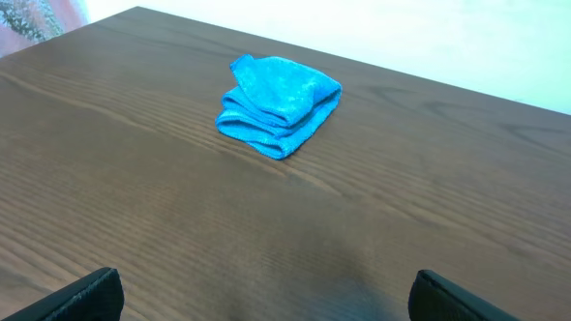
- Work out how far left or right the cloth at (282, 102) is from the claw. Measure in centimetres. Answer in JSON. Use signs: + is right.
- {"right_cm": 2.2}
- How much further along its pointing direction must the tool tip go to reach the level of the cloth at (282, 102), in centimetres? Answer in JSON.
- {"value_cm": 30.1}
